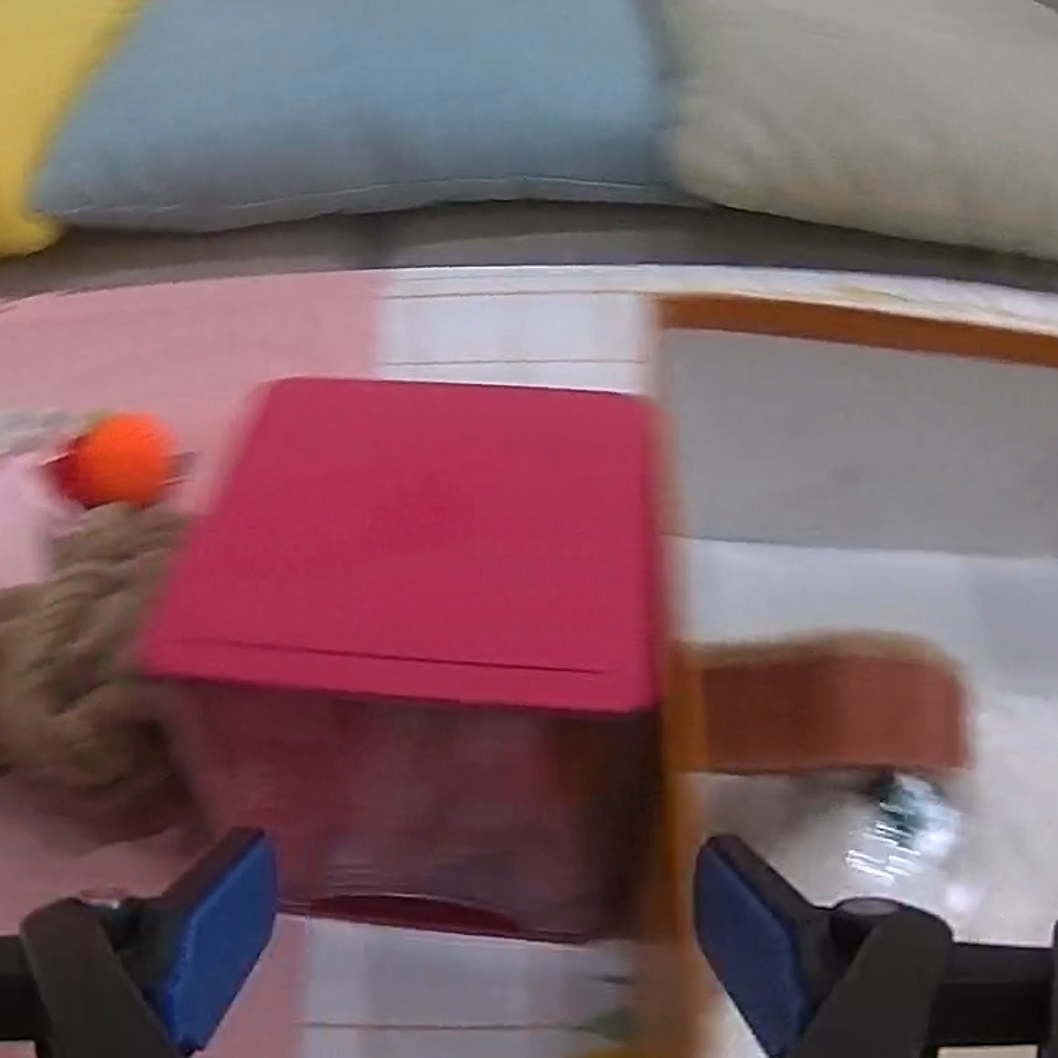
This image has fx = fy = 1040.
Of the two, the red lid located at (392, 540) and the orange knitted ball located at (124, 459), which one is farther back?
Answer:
orange knitted ball
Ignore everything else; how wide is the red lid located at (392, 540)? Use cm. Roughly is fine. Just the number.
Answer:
12
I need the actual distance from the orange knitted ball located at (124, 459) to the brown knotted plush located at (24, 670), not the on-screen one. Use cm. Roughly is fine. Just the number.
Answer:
15
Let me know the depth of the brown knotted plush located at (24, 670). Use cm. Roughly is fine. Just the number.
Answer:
29
